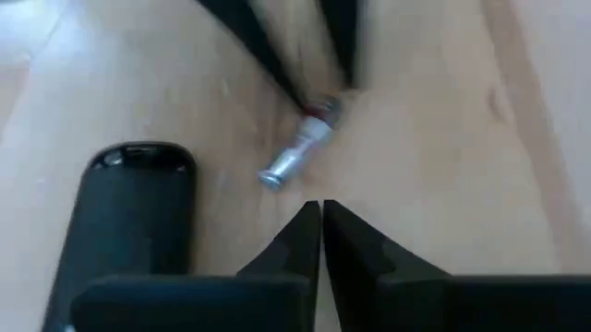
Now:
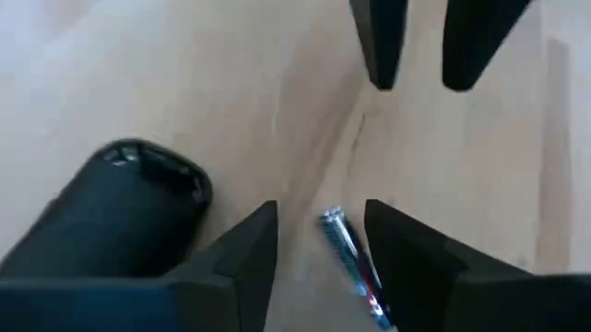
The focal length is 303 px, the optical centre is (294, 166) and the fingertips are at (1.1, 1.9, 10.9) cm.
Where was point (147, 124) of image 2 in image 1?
[119, 130]
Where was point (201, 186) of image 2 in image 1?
[183, 160]
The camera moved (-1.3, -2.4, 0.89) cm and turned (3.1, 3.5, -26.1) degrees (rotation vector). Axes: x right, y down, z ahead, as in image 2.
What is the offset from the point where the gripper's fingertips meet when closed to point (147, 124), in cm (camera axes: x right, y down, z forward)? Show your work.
Match in image 1: (119, 130)
Lens distortion: small
Corrected for the turn = (119, 130) rotated by (-3.1, -3.5, 26.1) degrees = (128, 66)
Disparity in y = 66 - 124 = -58 px
Pixels from centre = 66 - 166 = -100 px
Depth = (focal length * move down - pixels from centre * move ahead) / disparity = (303 * (-2.4) - (-100) * 0.89) / (-58) = (-727.2 - (-89)) / (-58) = -638.2 / (-58) = 11.0 cm
Right of the camera = (x - centre x) * depth / focal length = (147 - 294) * 11.0 / 303 = -5.3 cm
Down from the camera = (y - centre y) * depth / focal length = (124 - 166) * 11.0 / 303 = -1.5 cm
Offset = (right, down, depth) - fingertips = (-5.3, -1.5, 11.0) - (1.1, 1.9, 10.9) = (-6.4, -3.4, 0.1) cm
Would the fingertips close on that exact spot? no
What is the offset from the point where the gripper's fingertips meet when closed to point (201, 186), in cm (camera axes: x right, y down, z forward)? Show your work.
Match in image 1: (183, 160)
Lens distortion: small
Corrected for the turn = (183, 160) rotated by (-3.1, -3.5, 26.1) degrees = (173, 123)
Disparity in y = 123 - 186 = -63 px
Pixels from centre = 123 - 166 = -43 px
Depth = (focal length * move down - pixels from centre * move ahead) / disparity = (303 * (-2.4) - (-43) * 0.89) / (-63) = (-727.2 - (-38.27)) / (-63) = -688.93 / (-63) = 10.9 cm
Right of the camera = (x - centre x) * depth / focal length = (201 - 294) * 10.9 / 303 = -3.3 cm
Down from the camera = (y - centre y) * depth / focal length = (186 - 166) * 10.9 / 303 = 0.7 cm
Offset = (right, down, depth) - fingertips = (-3.3, 0.7, 10.9) - (1.1, 1.9, 10.9) = (-4.4, -1.2, 0.0) cm
Would the fingertips close on that exact spot? maybe
